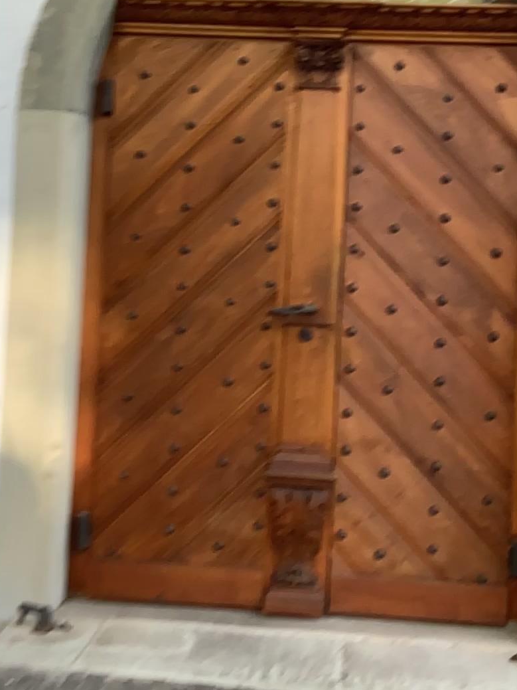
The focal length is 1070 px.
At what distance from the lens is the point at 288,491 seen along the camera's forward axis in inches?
150

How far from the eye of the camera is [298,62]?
3768 millimetres

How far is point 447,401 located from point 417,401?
11 cm

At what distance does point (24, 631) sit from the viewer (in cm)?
381

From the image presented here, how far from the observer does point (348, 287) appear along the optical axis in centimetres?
381

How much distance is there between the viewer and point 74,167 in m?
3.75

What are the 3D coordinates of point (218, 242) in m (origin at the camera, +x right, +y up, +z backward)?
(-0.14, 0.37, -3.83)

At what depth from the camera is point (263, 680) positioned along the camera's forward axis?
354 centimetres

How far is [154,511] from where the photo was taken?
12.8ft

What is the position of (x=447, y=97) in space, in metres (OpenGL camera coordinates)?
(0.68, 0.88, -3.75)

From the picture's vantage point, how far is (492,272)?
3.79 meters

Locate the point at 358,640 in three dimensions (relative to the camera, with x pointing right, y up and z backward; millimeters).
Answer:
(344, -1010, -3790)

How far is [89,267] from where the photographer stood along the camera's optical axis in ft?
12.7
